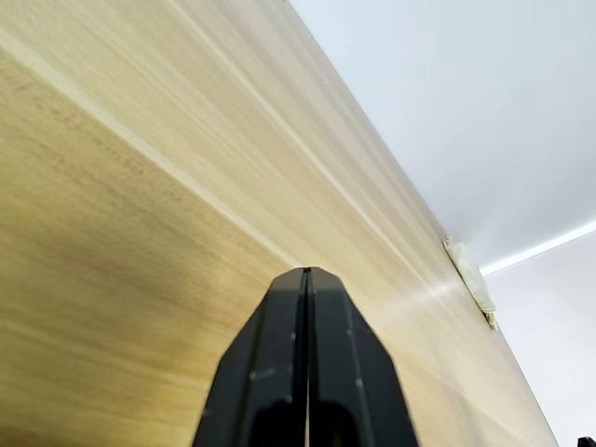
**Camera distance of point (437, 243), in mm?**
~597 mm

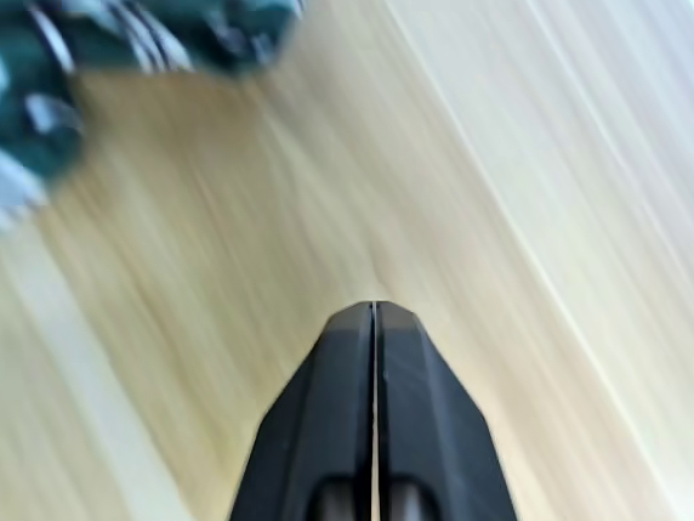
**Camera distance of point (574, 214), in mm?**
~205 mm

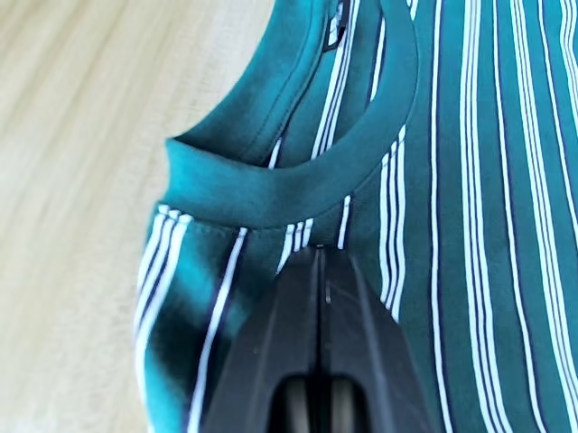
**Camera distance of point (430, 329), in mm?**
~109 mm

